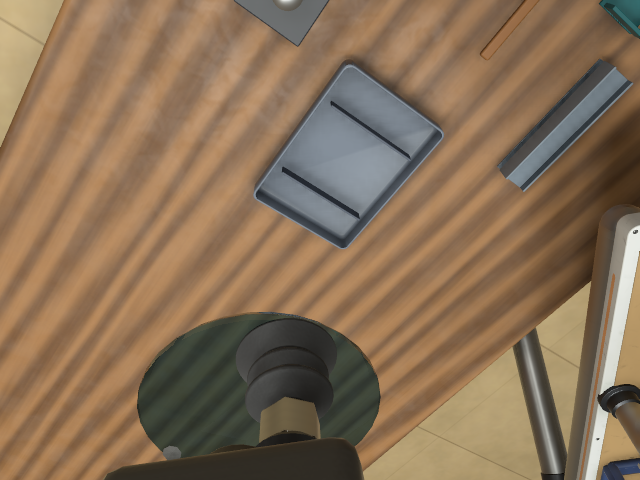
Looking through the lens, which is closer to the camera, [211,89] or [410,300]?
[211,89]

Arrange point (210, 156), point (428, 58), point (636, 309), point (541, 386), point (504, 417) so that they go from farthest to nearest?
point (504, 417) > point (541, 386) > point (210, 156) > point (428, 58) > point (636, 309)

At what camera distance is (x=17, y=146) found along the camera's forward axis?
0.709 m

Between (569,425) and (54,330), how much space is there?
2.104 m

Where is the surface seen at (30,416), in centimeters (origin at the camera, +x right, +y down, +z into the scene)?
(-53.3, 32.5, 99.0)

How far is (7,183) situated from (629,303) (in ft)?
2.632

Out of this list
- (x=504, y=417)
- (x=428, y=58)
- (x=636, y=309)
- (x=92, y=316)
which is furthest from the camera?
(x=504, y=417)

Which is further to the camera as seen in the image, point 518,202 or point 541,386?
point 541,386

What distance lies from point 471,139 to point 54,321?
0.704 metres

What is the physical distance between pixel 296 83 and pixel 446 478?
2229 mm

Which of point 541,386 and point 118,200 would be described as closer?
point 118,200

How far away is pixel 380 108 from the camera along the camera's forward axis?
0.697 m

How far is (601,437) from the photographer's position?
73.6 centimetres

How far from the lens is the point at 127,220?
775 millimetres

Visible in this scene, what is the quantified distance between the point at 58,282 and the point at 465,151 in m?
0.638

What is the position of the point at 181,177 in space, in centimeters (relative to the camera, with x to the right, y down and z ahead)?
(-19.1, -8.6, 74.2)

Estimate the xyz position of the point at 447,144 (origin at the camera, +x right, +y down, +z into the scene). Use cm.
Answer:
(17.3, -13.0, 73.1)

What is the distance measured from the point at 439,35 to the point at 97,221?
0.530 m

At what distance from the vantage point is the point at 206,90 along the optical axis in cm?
67.8

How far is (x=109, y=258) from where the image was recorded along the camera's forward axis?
0.809 m

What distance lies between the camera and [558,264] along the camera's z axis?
848 mm

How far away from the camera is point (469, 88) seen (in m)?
0.690

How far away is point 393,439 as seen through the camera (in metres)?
1.067
